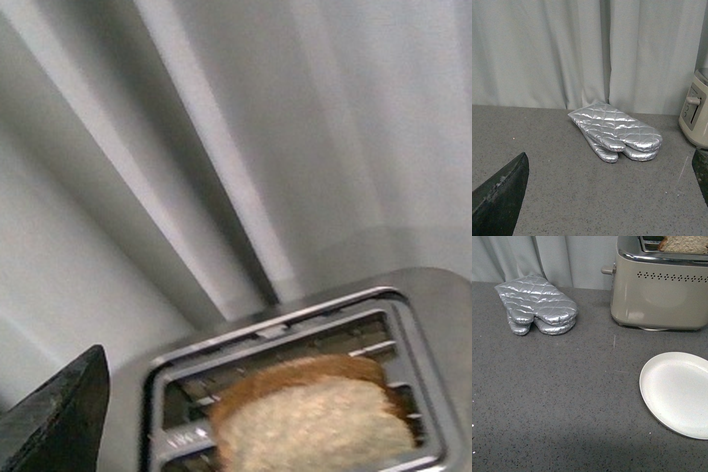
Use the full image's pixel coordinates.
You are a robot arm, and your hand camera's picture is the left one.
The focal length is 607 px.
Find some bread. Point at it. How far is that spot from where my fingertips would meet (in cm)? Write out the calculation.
Where the fingertips would meet: pixel (341, 363), depth ≈ 10.0 cm
Bread: pixel (301, 439), depth ≈ 29.5 cm
Forward = object depth − fingertip depth = 29.5 − 10.0 = 19.5 cm
Right of the fingertips ≈ -0.4 cm
Down from the fingertips ≈ 8.1 cm
Distance = √(forward² + right² + down²) = √(19.5² + (-0.4)² + 8.1²) = 21.1 cm
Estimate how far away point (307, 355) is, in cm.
34.8
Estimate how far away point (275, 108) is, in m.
0.395
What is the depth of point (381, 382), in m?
0.302
